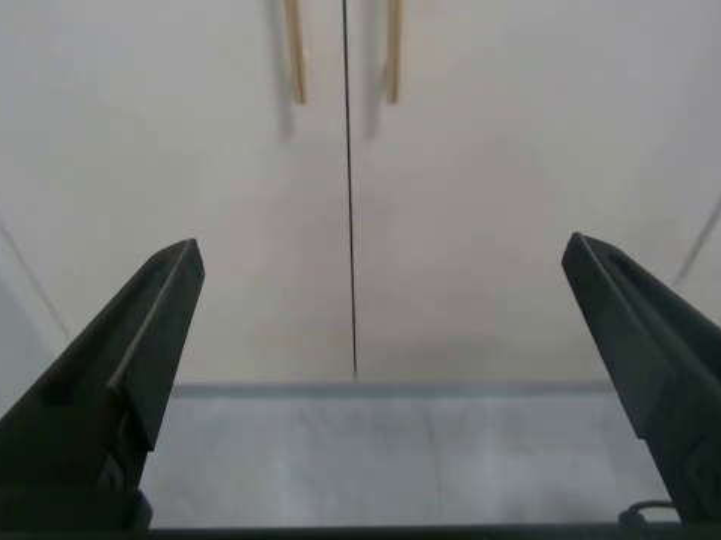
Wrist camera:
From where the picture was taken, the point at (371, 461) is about 31.7 inches away.
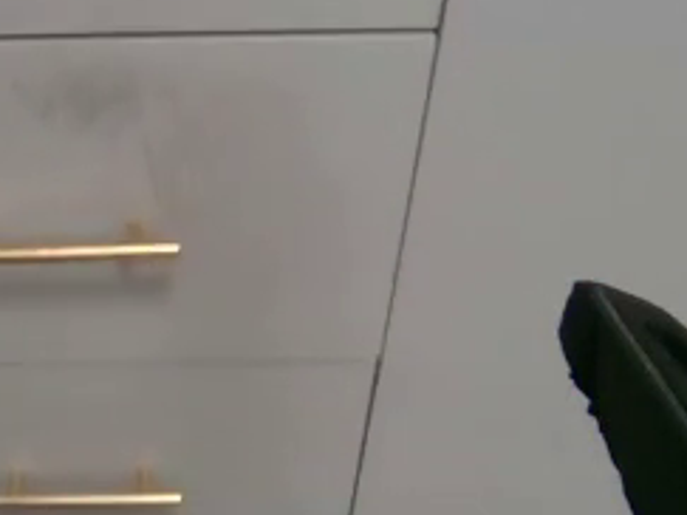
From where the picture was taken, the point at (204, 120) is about 19.6 inches away.
